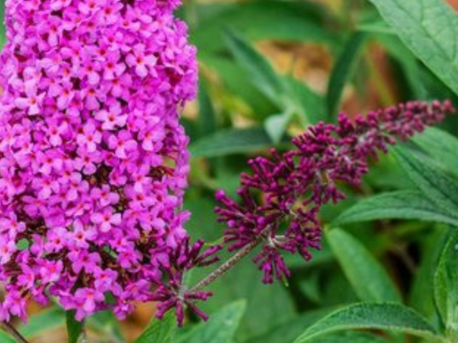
Q1. Work out how far the lance-shaped leaf @ (371, 322) is from the camera's viewpoint. Roughly is fine.
A1. 52 cm or so.

